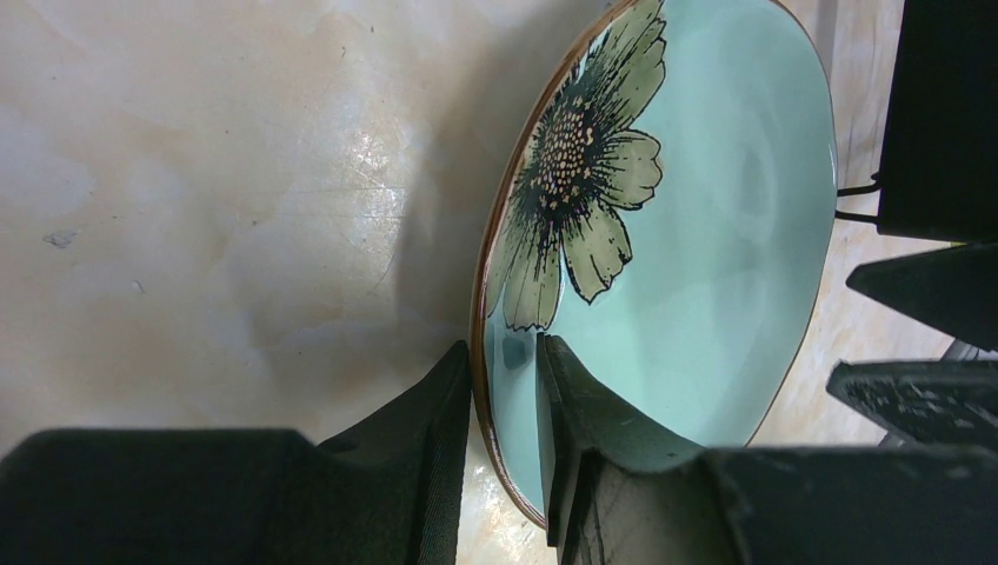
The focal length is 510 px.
Ignoring sideways offset, the mint-green plate near (656, 246) is ahead of the fingertips along the gripper's pointing direction by 2.0 inches.
Compared with the jaws, the mint-green plate near (656, 246) is off to the right.
